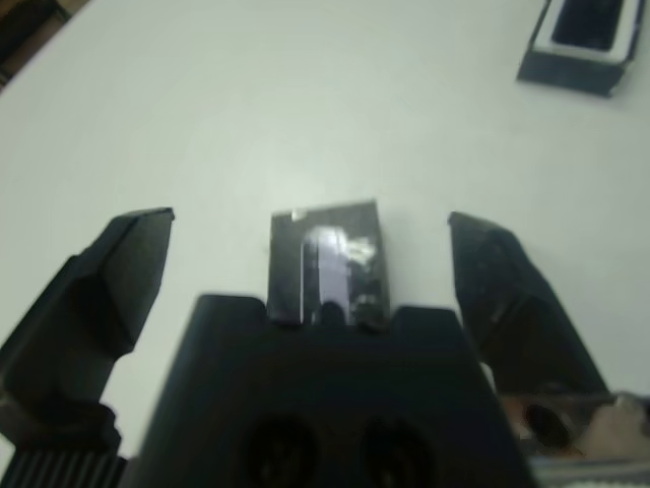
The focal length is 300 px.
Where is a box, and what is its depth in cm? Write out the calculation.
Position in the image: (328, 249)
Opposite edges: (269, 275), (384, 264)
Size in the image = √((384 − 269)² + (275 − 264)²) = 116 px
Actual size ≈ 5.2 cm
Distance = focal length × actual size / size in the image = 300 × 5.2 / 116 = 13.4 cm
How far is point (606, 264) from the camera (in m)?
0.127
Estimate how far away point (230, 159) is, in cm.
21.6
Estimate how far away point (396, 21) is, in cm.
22.6
